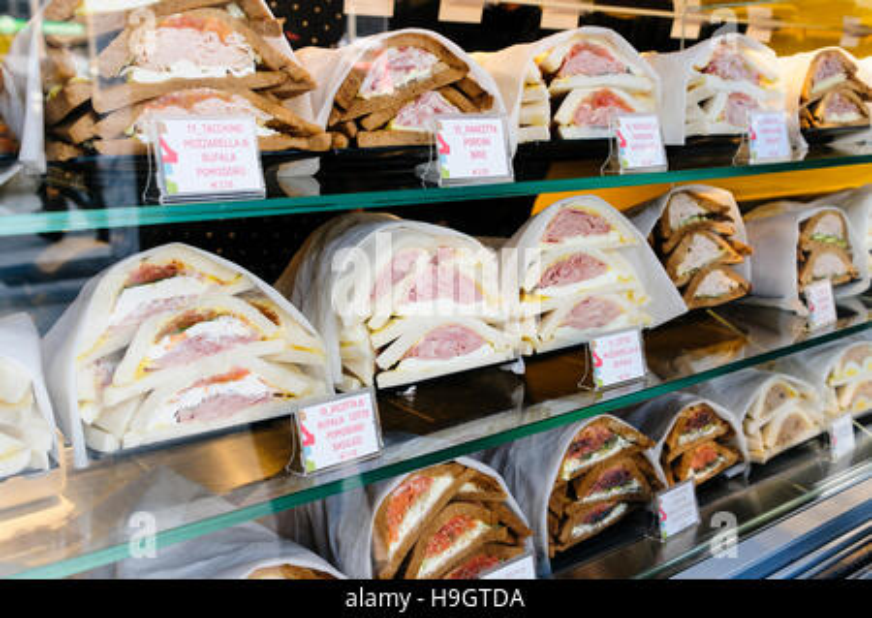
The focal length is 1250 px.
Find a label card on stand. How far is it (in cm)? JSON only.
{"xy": [206, 159], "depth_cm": 79.3}
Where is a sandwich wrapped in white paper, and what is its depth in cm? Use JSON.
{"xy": [177, 351], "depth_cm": 86.1}
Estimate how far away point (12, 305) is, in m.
0.880
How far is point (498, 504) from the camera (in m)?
1.010
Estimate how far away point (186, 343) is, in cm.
86.5
